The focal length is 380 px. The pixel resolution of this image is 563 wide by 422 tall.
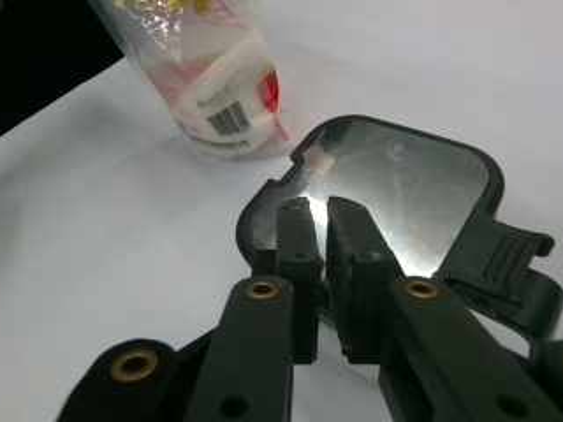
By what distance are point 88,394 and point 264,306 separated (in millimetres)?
29

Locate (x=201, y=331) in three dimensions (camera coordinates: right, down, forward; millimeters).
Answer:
(-45, 68, 215)

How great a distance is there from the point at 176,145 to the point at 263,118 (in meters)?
0.107

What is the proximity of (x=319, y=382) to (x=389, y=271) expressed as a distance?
4.92 inches

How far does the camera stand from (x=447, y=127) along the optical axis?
0.817 feet

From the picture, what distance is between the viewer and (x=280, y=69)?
0.350 meters

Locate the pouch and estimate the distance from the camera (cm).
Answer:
[215, 87], 22.9 cm

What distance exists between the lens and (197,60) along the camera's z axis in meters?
0.221

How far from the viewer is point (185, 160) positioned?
31.1 centimetres

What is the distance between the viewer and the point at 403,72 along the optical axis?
0.296 meters

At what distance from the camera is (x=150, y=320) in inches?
9.08

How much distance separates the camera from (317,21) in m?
0.383

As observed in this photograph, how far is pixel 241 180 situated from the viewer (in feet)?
0.912

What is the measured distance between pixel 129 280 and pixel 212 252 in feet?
0.197

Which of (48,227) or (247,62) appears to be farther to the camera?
(48,227)

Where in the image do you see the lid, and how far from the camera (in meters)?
[417, 185], 0.129 meters

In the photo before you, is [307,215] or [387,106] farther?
[387,106]

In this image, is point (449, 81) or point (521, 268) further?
point (449, 81)

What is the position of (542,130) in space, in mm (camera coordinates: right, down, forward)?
(156, -48, 225)
